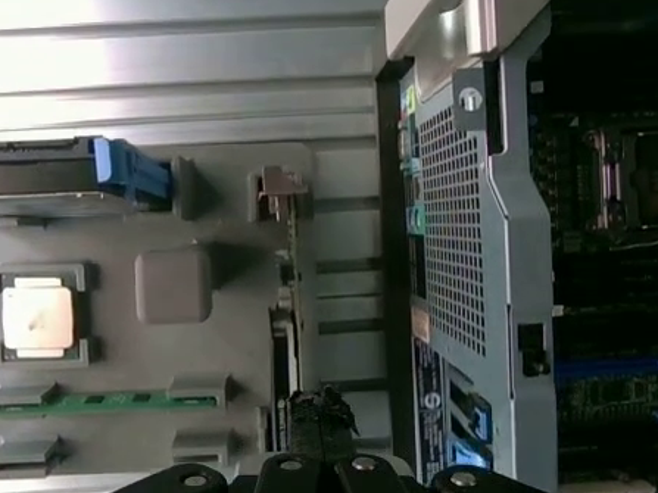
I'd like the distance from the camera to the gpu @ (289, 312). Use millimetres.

Approximately 307 millimetres.

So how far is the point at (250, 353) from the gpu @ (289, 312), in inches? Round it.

Close to 3 inches.

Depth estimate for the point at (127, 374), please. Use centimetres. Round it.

Its depth is about 36 centimetres.

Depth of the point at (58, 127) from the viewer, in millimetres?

About 361 millimetres.

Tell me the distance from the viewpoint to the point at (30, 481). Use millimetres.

Around 368 millimetres.

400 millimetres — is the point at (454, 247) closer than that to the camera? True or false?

true

